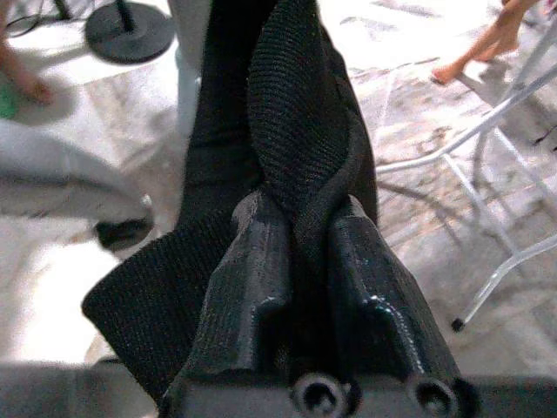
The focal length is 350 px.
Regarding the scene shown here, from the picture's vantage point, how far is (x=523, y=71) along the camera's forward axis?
78.3 centimetres

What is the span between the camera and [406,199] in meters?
1.05

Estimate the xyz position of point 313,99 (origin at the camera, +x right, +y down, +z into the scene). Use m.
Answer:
(0.009, -0.026, 0.088)

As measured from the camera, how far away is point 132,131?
1.04 meters

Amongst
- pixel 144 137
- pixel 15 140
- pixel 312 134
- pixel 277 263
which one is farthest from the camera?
pixel 144 137

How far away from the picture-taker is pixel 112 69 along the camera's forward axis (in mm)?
1123

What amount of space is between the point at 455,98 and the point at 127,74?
1117mm

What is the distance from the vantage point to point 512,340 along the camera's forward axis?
2.989 ft

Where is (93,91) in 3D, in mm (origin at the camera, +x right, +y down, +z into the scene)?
(-566, -349, 1078)

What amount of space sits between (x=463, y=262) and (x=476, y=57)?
74.1cm

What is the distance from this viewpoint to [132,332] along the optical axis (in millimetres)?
88

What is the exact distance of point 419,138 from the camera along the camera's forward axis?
1156mm

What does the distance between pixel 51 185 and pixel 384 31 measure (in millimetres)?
1339

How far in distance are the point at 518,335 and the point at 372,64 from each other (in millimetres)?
961

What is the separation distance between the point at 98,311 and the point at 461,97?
1.42m

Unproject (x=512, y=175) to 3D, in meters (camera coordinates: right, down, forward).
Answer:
(0.750, -0.096, 1.133)

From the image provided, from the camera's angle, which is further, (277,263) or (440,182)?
(440,182)

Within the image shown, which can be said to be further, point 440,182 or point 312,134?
point 440,182

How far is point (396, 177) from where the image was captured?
3.537ft

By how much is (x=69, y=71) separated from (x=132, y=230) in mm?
830

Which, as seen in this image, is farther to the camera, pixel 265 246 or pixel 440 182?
pixel 440 182

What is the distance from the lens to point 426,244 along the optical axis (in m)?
1.00

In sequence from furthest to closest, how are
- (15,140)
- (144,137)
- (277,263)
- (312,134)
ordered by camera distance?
1. (144,137)
2. (15,140)
3. (312,134)
4. (277,263)
